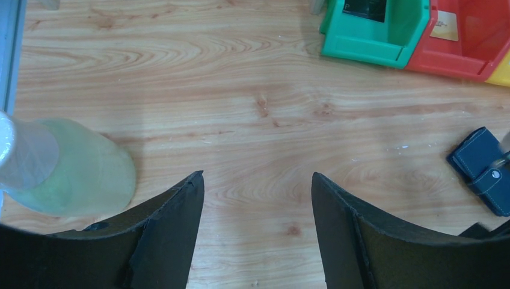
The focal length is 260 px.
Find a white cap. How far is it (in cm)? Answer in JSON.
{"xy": [29, 146], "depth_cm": 16.3}
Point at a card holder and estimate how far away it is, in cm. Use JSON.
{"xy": [471, 159], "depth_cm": 34.7}
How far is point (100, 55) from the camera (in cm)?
35.9
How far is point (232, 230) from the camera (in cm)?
32.0
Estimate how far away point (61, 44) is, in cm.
35.7
